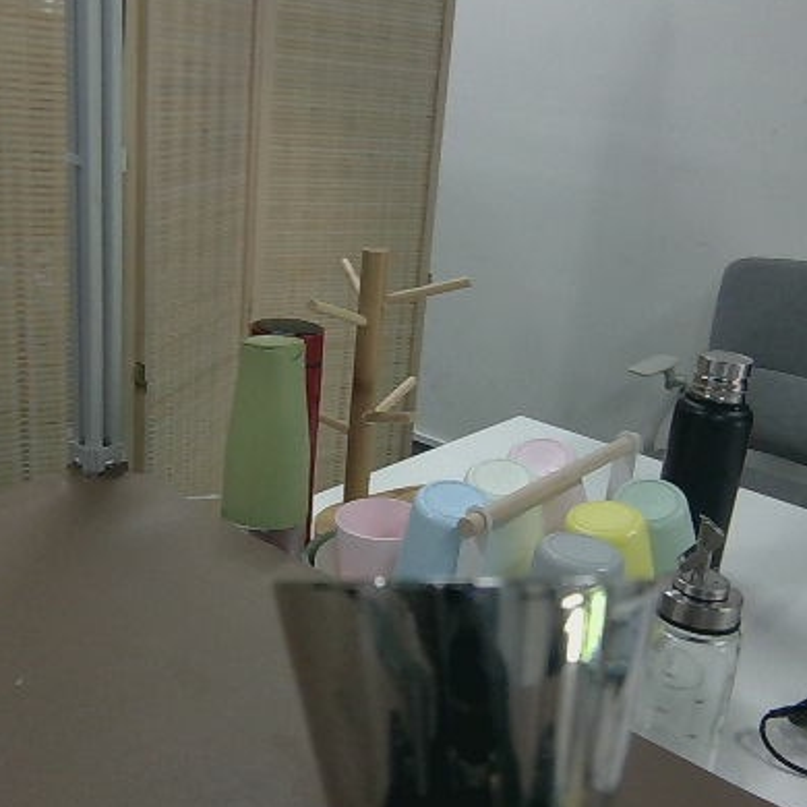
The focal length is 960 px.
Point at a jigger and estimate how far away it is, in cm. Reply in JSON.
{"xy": [466, 702], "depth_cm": 18.8}
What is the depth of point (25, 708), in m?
0.509
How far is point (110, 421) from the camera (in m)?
0.777
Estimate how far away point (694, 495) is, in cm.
86.6
